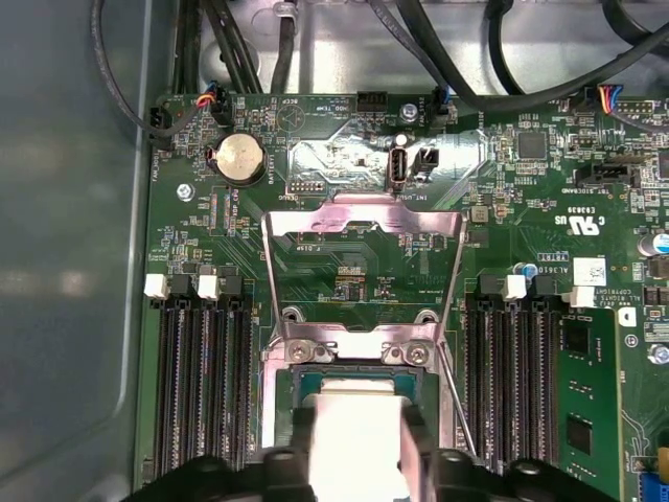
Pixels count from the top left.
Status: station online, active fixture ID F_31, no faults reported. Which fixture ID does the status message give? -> F_31
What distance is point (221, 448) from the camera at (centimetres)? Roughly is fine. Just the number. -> 17
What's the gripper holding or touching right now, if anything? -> It appears to be holding a pale, flat, CPU-like part between its black fingers, over the socket.
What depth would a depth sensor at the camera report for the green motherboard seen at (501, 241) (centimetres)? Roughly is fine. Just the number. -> 17
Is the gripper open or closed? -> Its fingers are parted, with a pale flat part between them.
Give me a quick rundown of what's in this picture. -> A green motherboard in a metal chassis with an open CPU socket frame, memory slots on both sides, a coin cell battery, cables along the top, and a black gripper at the bottom with a pale flat part at the socket.
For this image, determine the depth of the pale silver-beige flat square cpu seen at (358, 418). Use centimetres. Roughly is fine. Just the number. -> 16
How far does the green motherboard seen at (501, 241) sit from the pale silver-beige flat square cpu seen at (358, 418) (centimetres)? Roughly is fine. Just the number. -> 9
